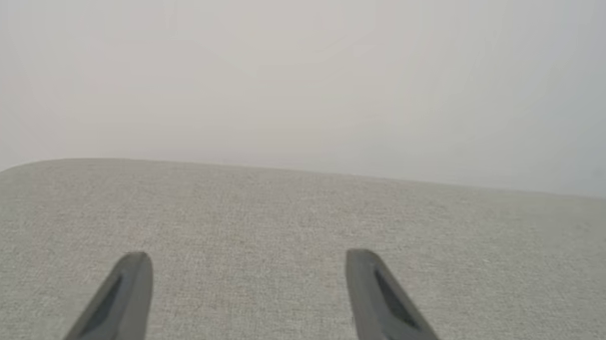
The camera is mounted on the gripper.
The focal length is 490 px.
Prompt: Check whether the spot at pixel (444, 259) lies at a greater depth than the spot at pixel (155, 53).
(A) No
(B) Yes
Response: (A)

Prompt: the camera and the spot at pixel (212, 182) less than 38 inches apart?
(A) No
(B) Yes
Response: (B)

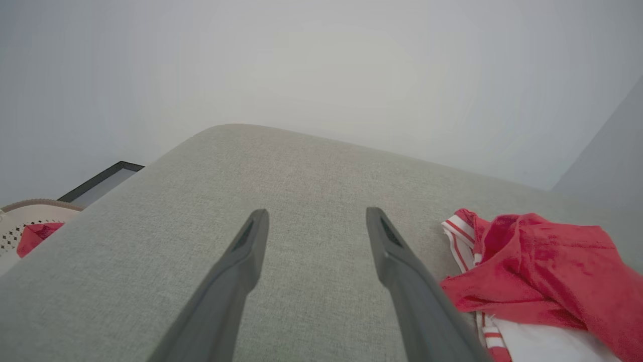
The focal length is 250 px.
Prompt: Check whether the garment at (542, 261) lies at a greater depth than the spot at pixel (359, 184).
(A) No
(B) Yes
Response: (A)

Prompt: the camera and the spot at pixel (492, 286) less than 4.2 inches apart?
(A) Yes
(B) No
Response: (B)

